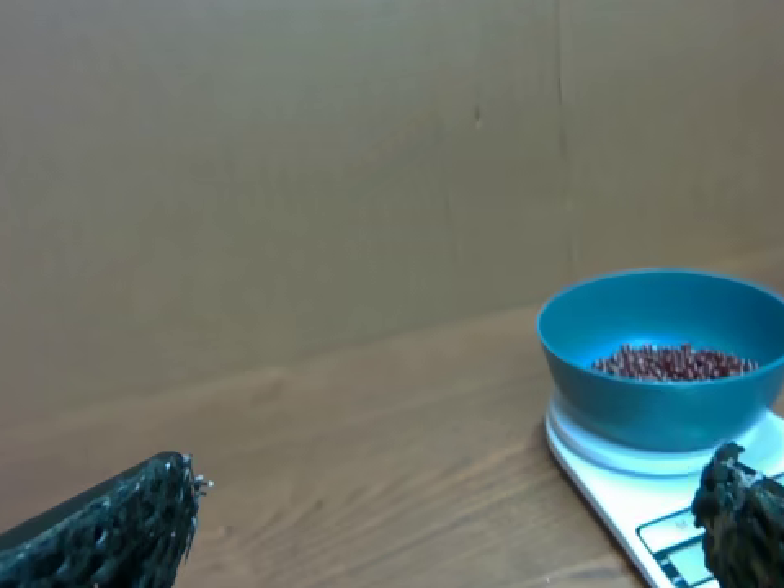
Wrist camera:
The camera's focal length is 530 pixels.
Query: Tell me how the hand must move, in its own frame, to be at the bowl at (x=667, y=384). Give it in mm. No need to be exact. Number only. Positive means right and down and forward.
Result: [118, 101, 171]
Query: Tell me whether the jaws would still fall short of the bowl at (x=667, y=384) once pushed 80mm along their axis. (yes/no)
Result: Yes
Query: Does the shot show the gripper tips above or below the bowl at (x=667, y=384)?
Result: Below
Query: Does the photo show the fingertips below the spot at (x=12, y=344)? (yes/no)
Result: Yes
